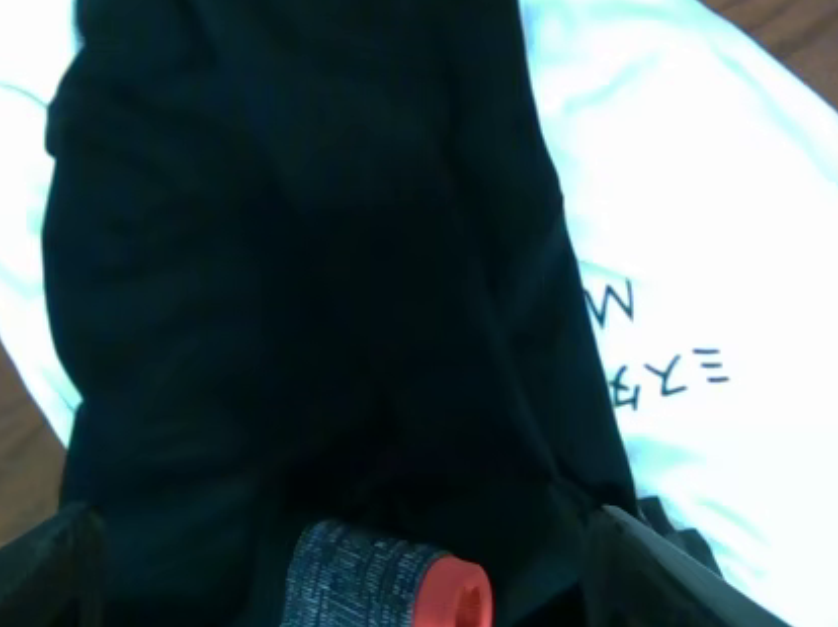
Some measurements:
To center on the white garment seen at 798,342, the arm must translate right.
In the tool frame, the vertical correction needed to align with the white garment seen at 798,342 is 2.3 cm down.
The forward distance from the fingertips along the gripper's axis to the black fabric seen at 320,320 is 10.6 cm.
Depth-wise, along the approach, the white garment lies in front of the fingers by 11.5 cm.
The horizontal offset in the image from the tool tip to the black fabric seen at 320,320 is 0.8 cm left.
